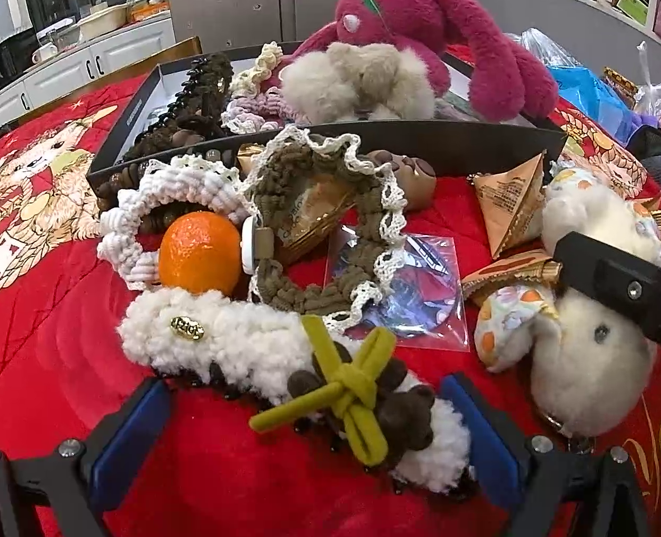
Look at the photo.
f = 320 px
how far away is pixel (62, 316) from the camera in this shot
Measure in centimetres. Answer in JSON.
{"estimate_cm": 11.7}

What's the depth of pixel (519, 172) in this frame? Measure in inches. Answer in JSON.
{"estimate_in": 5.6}

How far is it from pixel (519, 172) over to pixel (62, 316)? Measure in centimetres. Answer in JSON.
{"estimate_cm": 24.2}

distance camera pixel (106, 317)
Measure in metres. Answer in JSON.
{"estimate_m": 0.119}

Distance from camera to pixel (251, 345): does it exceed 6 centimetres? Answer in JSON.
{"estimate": true}

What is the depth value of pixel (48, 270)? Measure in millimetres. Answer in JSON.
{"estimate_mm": 133}

